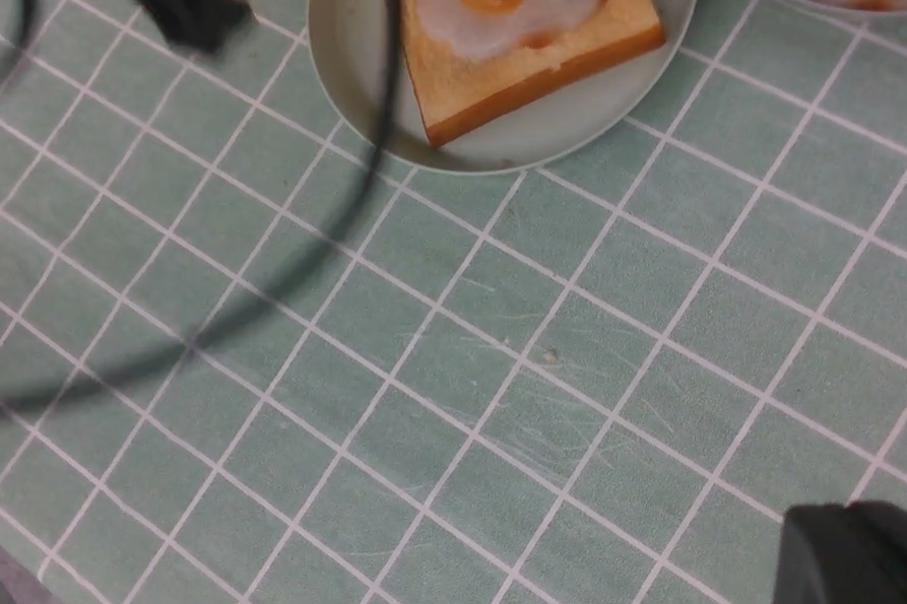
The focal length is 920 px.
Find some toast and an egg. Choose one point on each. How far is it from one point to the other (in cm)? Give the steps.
Toast: pixel (471, 90), depth ≈ 43.2 cm
Egg: pixel (484, 9), depth ≈ 42.3 cm
Gap in the image plane ≈ 3.5 cm
Depth gap = 43.2 − 42.3 = 0.9 cm
Straight-line distance = √(gap in the image plane² + depth gap²) = √(3.5² + 0.9²) = 3.6 cm
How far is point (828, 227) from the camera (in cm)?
39.9
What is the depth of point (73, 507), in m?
0.462
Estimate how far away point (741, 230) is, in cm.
40.8
